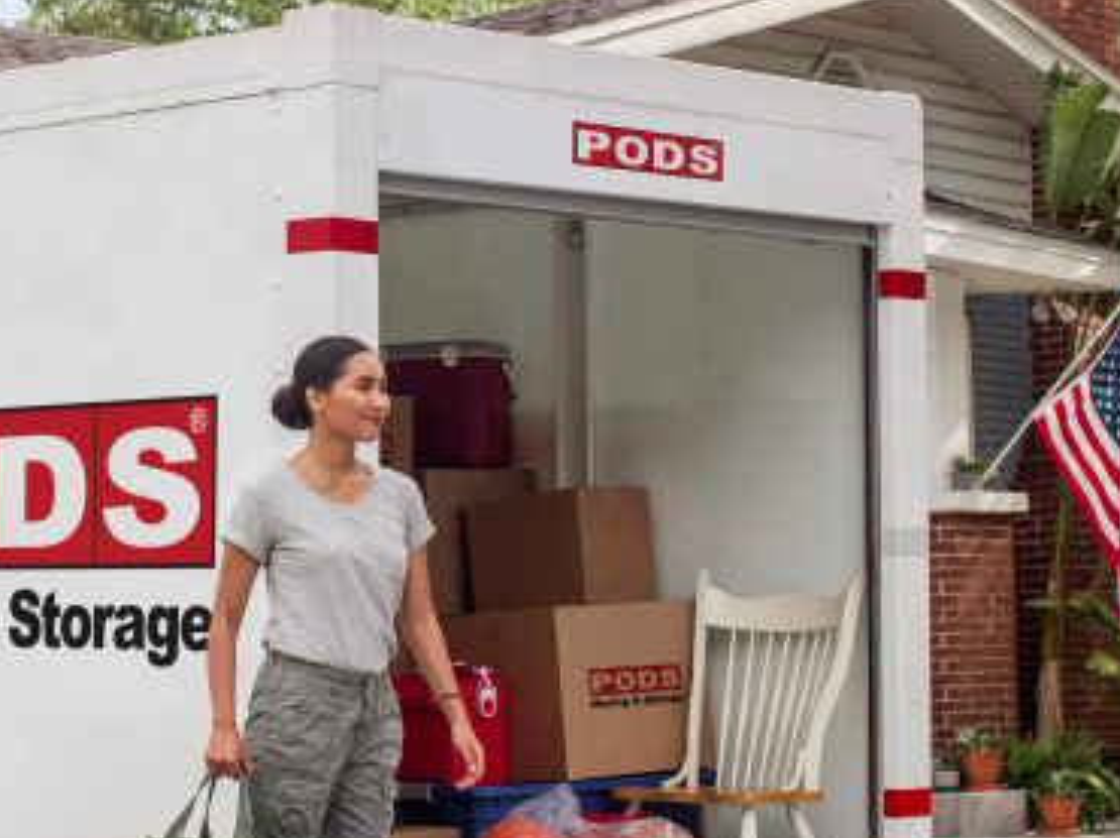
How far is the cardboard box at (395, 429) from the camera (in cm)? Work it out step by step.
Edge pixels: (397, 394), (397, 470)
Real size ≈ 24.6 cm
Size in the image = 470 - 394 = 76 px
Focal length ≈ 2790 px
Distance = focal length · real size / size in the image = 2790 · 24.6 / 76 = 903.1 cm
